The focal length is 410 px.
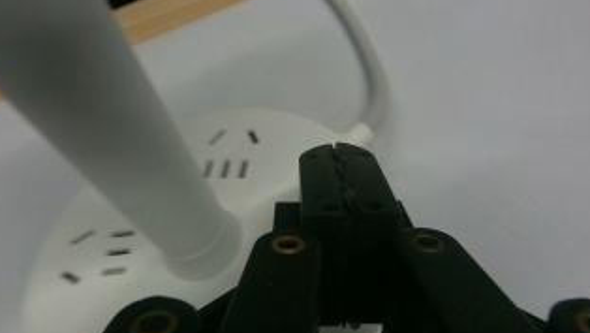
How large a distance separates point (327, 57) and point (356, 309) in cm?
15.7

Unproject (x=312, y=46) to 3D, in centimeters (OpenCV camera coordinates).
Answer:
(1.0, -6.5, 21.9)

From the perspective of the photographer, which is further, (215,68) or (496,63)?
(215,68)

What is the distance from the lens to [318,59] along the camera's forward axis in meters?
0.212

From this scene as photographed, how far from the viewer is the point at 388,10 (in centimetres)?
22.7

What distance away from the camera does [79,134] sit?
0.235 feet

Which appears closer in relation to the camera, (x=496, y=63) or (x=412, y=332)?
(x=412, y=332)

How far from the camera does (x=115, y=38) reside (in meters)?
0.069

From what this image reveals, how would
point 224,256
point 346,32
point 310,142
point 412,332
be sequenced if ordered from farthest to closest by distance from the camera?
1. point 346,32
2. point 310,142
3. point 224,256
4. point 412,332

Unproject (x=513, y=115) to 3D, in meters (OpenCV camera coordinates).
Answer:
(0.091, -0.021, 0.169)

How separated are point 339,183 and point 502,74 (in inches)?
5.41

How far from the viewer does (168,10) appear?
30.0cm

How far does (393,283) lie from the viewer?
7.2cm

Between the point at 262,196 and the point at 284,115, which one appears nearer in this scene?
the point at 262,196

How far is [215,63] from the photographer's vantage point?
0.741ft

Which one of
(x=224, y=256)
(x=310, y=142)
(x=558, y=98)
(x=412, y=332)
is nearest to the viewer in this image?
(x=412, y=332)

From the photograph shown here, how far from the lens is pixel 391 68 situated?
7.85 inches

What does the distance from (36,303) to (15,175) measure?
0.108 m

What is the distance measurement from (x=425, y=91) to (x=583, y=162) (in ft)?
0.223

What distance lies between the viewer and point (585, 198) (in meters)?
0.143

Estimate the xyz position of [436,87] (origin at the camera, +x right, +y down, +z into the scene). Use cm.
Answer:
(6.5, -3.6, 18.6)

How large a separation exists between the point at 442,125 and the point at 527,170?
0.122 ft

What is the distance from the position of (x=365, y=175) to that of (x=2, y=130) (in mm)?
225
